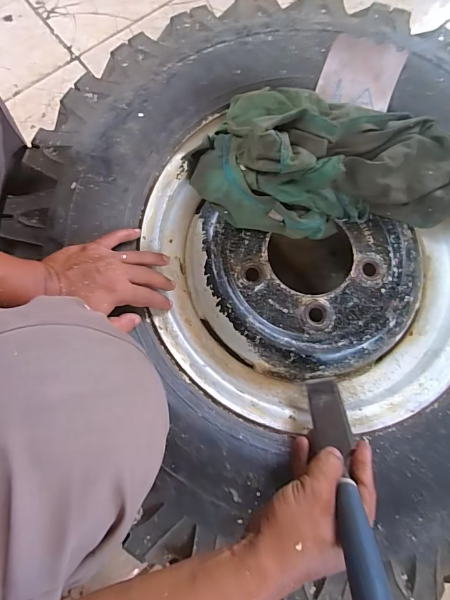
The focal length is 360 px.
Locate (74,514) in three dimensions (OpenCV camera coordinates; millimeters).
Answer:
(-62, 86, 153)

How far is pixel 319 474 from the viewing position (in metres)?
0.323

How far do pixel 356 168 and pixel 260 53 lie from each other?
211 mm

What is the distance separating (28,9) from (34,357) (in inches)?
35.41

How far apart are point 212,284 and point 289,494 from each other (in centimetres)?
24.2

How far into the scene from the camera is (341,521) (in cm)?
30.6

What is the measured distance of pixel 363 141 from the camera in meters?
0.452

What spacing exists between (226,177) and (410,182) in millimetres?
236

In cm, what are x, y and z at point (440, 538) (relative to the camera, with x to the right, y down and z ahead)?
(21.3, 23.4, 39.6)

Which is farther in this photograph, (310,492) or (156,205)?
(156,205)

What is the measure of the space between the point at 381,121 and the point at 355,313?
24.7 centimetres

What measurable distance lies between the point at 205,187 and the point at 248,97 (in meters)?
0.129

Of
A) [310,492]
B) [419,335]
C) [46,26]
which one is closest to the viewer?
[310,492]

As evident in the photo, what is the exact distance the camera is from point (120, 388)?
0.571 feet

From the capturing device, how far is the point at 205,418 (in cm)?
41.0

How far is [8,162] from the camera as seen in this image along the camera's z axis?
0.454 meters

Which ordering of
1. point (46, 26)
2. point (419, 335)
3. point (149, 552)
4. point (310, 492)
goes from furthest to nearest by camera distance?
point (46, 26)
point (419, 335)
point (149, 552)
point (310, 492)

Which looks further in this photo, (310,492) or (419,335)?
(419,335)

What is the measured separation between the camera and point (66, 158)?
1.421ft

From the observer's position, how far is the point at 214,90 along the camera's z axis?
0.466 meters

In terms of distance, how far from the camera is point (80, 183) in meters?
0.423

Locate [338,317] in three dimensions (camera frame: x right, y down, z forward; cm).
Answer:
(14.5, 2.0, 47.9)
